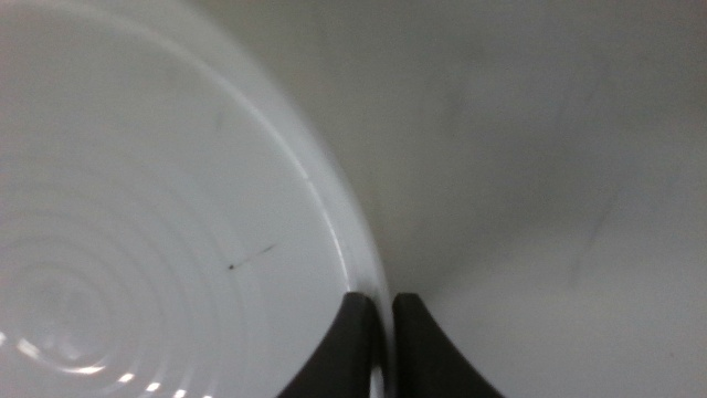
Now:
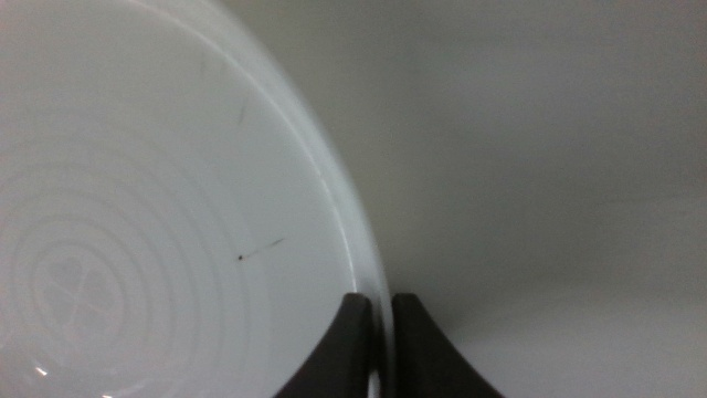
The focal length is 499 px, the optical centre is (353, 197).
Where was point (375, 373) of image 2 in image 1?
moved
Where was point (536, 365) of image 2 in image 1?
out of view
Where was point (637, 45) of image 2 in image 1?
out of view
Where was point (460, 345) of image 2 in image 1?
on the gripper
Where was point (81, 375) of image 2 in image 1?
out of view
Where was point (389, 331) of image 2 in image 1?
moved
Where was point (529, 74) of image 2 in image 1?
out of view
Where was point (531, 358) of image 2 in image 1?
out of view
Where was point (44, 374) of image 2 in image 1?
out of view
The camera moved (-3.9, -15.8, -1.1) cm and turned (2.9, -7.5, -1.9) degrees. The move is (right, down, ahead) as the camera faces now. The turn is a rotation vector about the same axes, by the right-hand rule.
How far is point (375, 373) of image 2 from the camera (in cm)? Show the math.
Same point in image 1: it moved, so can't triangulate
Depth by eye: about 11.4 cm
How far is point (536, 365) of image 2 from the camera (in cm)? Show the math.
Same point in image 1: out of view, so can't triangulate
Depth by eye: about 12.6 cm
